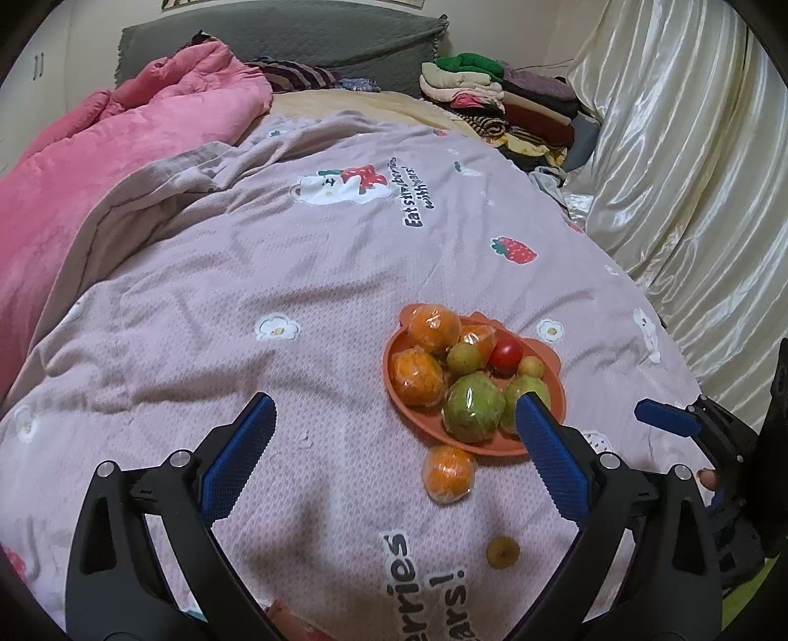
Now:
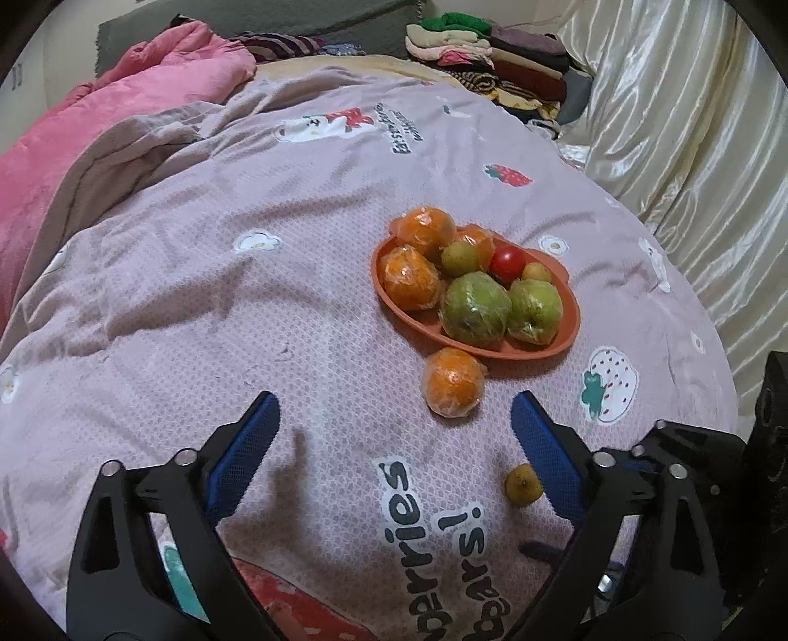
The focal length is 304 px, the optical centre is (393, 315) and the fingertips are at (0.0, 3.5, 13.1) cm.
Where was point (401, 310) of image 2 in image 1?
[408, 410]
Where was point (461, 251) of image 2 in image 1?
[465, 355]
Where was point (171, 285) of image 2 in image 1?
[198, 370]
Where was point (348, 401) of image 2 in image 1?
[361, 487]
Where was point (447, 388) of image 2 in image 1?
[444, 482]
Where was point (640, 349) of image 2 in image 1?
[621, 428]
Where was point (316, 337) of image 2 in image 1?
[333, 427]
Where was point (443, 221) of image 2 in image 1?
[450, 324]
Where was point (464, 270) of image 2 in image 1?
[466, 372]
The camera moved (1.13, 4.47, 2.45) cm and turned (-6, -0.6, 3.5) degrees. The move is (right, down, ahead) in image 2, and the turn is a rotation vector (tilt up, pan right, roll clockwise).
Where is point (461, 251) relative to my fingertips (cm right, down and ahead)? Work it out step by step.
Same point in image 1: (465, 355)
Lens distortion: small
With the camera's turn undone = (465, 355) rotated by (6, 0.6, -3.5) degrees = (469, 318)
Parallax in y = 318 − 251 = 67 px
Pixels from centre = 318 − 315 = 3 px
Depth = (focal length × move down − pixels from centre × move ahead) ÷ parallax = (304 × 4.47 − 3 × 2.45) ÷ 67 = (1358.88 − 7.35) ÷ 67 = 1351.53 ÷ 67 = 20.2 cm
Right of the camera ≈ 4.7 cm
Down from the camera ≈ -4.4 cm
From the fingertips = (right, down, depth) − fingertips = (4.7, -4.4, 20.2) − (0.0, 3.5, 13.1) = (4.7, -7.9, 7.1) cm
If I closed now, would that point be between the fingertips? no
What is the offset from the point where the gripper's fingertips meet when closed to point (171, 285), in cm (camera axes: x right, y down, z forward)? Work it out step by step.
Same point in image 1: (198, 370)
Lens distortion: too large to triangulate
Depth ≈ 15.4 cm
Right of the camera ≈ -14.1 cm
Down from the camera ≈ -1.9 cm
From the fingertips = (right, down, depth) − fingertips = (-14.1, -1.9, 15.4) − (0.0, 3.5, 13.1) = (-14.1, -5.4, 2.3) cm
If I closed now, would that point be between the fingertips? no
